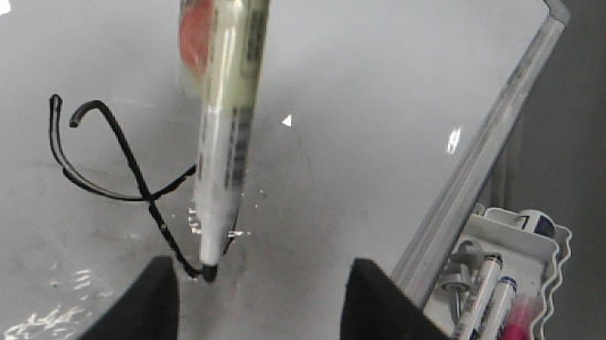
The marker at (239,21) lies roughly 6.6 centimeters from the fingertips.
